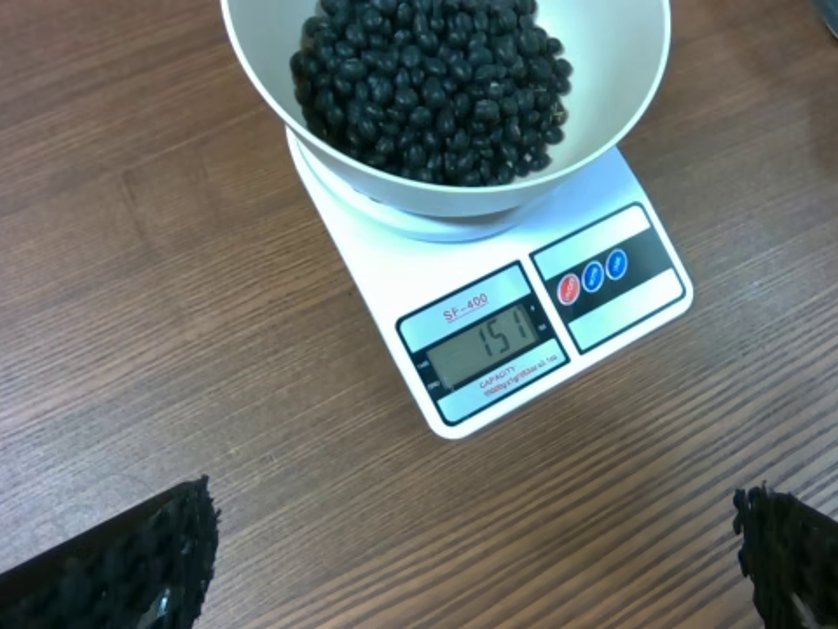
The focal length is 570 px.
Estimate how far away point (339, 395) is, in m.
0.271
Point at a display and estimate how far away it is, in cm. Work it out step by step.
Location: (493, 341)
Edges: (437, 371), (530, 322)
Apparent span = sqrt((530 - 437)^2 + (371 - 322)^2) = 105 px
Actual span: about 5.0 cm
Distance = focal length * actual span / apparent span = 570 * 5.0 / 105 = 27.1 cm
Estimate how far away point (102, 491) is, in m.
0.247
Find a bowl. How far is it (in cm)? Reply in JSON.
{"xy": [613, 32], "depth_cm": 25.1}
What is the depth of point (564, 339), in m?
0.276
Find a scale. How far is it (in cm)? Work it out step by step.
Location: (508, 308)
Edges: (361, 292), (623, 159)
Apparent span = sqrt((623 - 361)^2 + (292 - 159)^2) = 294 px
Actual span: about 15.0 cm
Distance = focal length * actual span / apparent span = 570 * 15.0 / 294 = 29.1 cm
